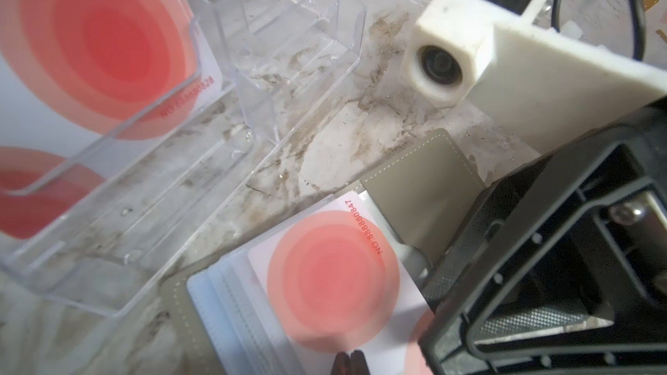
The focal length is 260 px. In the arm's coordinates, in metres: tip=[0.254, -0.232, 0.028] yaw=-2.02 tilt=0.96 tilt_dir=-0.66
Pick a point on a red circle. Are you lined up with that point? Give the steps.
Red circle: pixel (334, 275)
Where the gripper would land if lowered straight down: (336, 364)
Error right in the image ≈ -0.007 m
Error up in the image ≈ 0.031 m
Image right, in the arm's axes = (cos(yaw), sin(yaw)) = (cos(-2.02), sin(-2.02)) = (-0.434, -0.901)
Image up, in the arm's axes = (-sin(yaw), cos(yaw)) = (0.901, -0.434)
Move = error right * image right + error up * image up = -0.007 * (-0.434, -0.901) + 0.031 * (0.901, -0.434) = (0.031, -0.007) m
Target = tip + move = (0.254, -0.232) + (0.031, -0.007) = (0.285, -0.239) m
Length of the move = sqrt(0.031^2 + (-0.007)^2) = 0.032 m
Lined up (within 0.02 m)? 0.032 >= 0.02, so no
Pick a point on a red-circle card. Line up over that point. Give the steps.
Red-circle card: pixel (347, 301)
Where the gripper would land if lowered straight down: (336, 364)
Error right in the image ≈ -0.001 m
Error up in the image ≈ 0.021 m
Image right, in the arm's axes = (cos(yaw), sin(yaw)) = (cos(-2.02), sin(-2.02)) = (-0.434, -0.901)
Image up, in the arm's axes = (-sin(yaw), cos(yaw)) = (0.901, -0.434)
Move = error right * image right + error up * image up = -0.001 * (-0.434, -0.901) + 0.021 * (0.901, -0.434) = (0.019, -0.008) m
Target = tip + move = (0.254, -0.232) + (0.019, -0.008) = (0.273, -0.240) m
Length of the move = sqrt(0.019^2 + (-0.008)^2) = 0.021 m
Lined up already (within 0.02 m)? 0.021 >= 0.02, so no
